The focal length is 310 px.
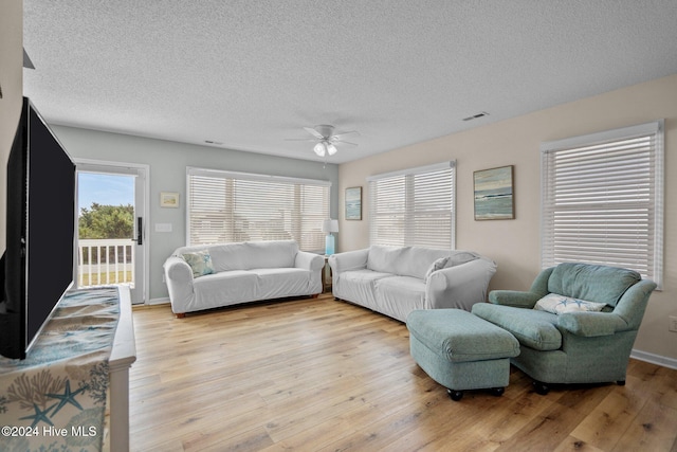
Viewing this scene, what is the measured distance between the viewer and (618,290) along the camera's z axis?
96.0 inches

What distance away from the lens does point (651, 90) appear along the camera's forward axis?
2.74 metres

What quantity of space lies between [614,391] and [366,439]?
6.28ft

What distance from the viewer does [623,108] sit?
2891 mm

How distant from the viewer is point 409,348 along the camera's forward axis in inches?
117

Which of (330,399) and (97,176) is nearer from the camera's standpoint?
(330,399)

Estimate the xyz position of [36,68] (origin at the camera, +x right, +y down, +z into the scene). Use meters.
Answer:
(-2.42, -1.27, 2.50)

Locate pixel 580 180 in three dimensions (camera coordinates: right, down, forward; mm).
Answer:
(2469, -465, 3178)

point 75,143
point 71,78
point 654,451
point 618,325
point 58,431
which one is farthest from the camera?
point 75,143

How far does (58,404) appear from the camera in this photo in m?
1.00

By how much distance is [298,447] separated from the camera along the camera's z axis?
1.69 meters

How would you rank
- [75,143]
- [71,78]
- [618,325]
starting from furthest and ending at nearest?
1. [75,143]
2. [71,78]
3. [618,325]

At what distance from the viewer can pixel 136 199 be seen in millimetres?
4508

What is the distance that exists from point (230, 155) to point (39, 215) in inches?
170

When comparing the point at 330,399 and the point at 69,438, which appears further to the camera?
the point at 330,399

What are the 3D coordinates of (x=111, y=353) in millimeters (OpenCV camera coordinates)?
(-824, 461, 1130)

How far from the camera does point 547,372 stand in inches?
87.3

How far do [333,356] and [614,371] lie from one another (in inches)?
84.9

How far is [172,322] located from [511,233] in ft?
13.9

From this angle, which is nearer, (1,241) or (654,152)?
(1,241)

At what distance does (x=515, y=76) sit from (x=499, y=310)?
199 cm

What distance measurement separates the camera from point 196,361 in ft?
8.99

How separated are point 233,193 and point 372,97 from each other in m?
3.17
